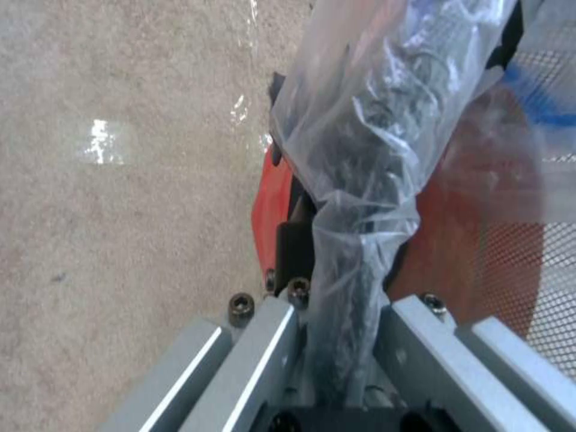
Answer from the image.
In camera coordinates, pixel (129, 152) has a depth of 38.1 centimeters.
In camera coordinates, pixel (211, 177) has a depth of 41.4 centimeters.
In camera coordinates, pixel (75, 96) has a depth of 36.3 centimeters.
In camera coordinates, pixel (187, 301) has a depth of 39.1 centimeters.
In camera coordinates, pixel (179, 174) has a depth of 39.9 centimeters.
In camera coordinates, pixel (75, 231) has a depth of 35.5 centimeters.
